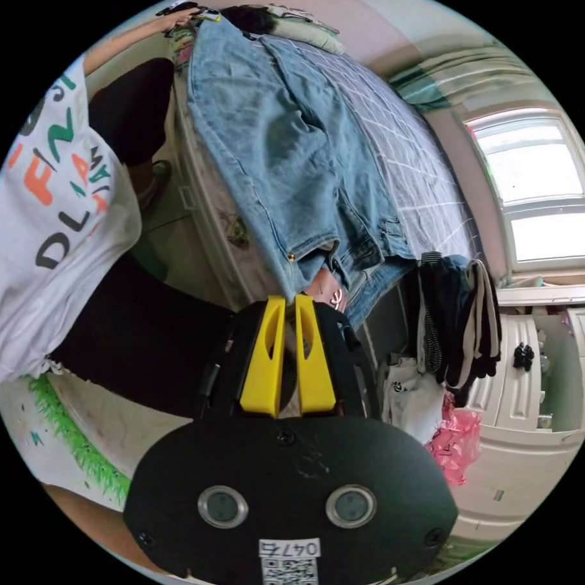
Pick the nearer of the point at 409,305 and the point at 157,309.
point at 157,309
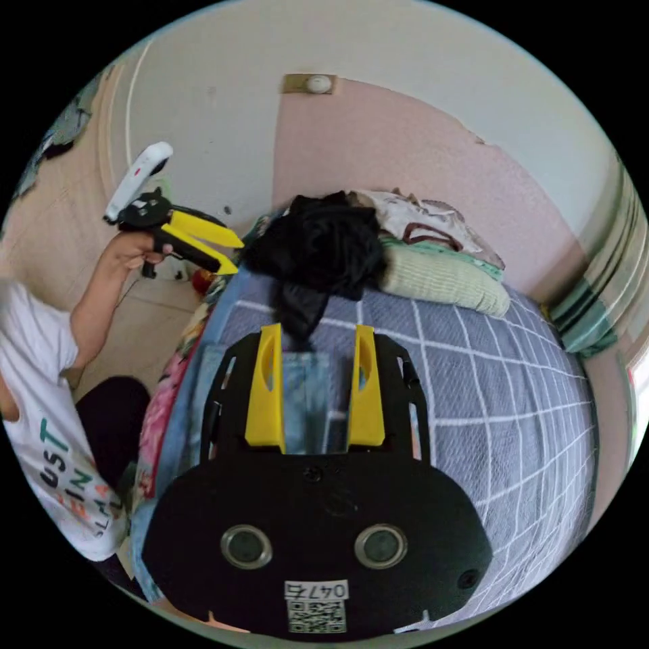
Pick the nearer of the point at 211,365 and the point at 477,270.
point at 211,365
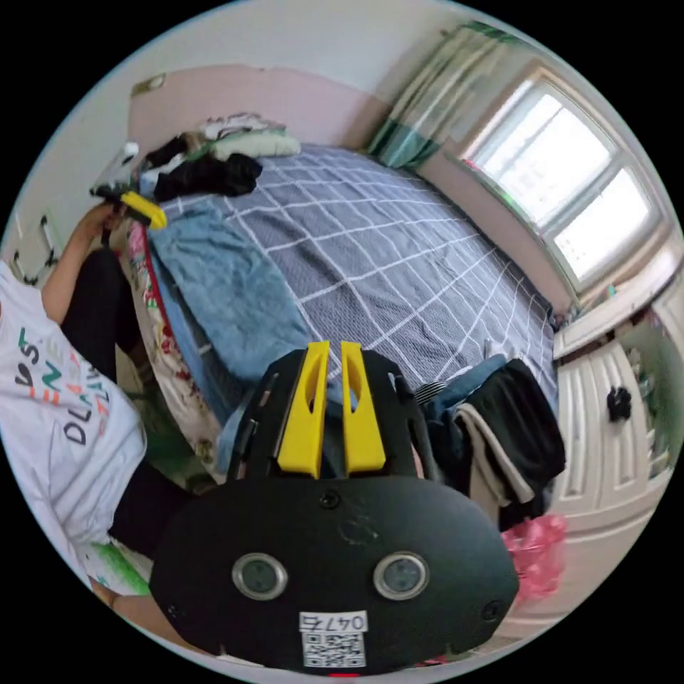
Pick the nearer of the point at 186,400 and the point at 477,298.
point at 186,400
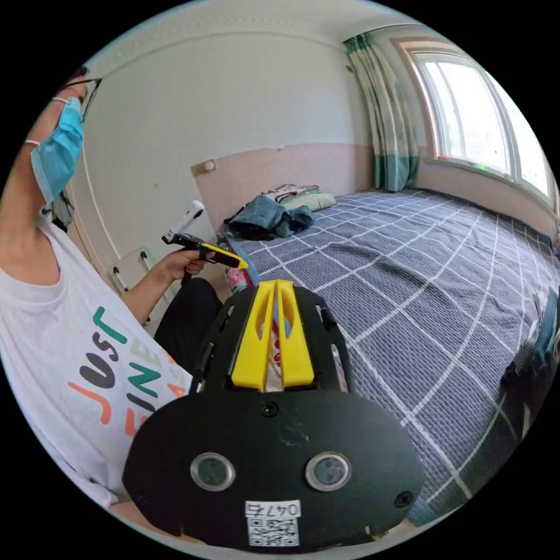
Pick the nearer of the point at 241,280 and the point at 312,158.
point at 241,280
